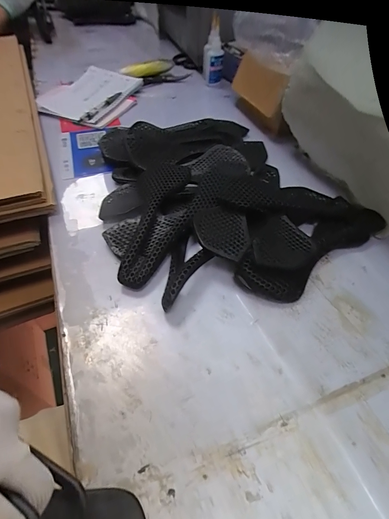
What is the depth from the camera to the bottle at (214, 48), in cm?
69.6
